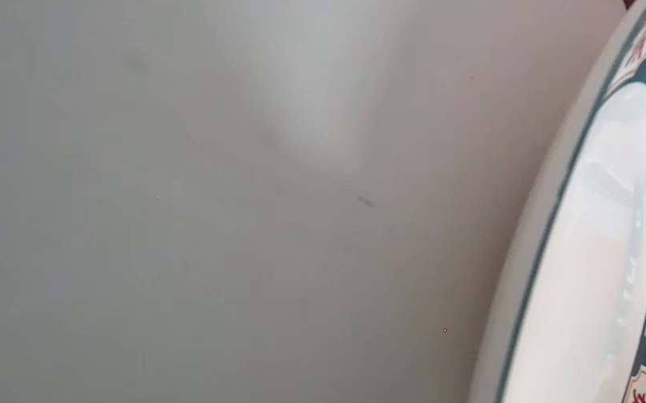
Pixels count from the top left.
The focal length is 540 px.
Input: How far from the camera would you say pixel (x=288, y=277) is? Round it. Tell me briefly.
Output: About 3 inches.
Input: Is pixel (x=282, y=170) out past 1.5 inches from the camera? Write 1 for yes and 0 for no.
Output: 1
Input: How much distance lies between pixel (x=282, y=170) and pixel (x=351, y=22), point to point? Round it. Answer in a sentence.
Output: It's about 1 inch.
Input: Please tell me whether pixel (x=440, y=374) or pixel (x=222, y=190) is farther from the camera. Tell me briefly.
Output: Pixel (x=440, y=374), I'd say.
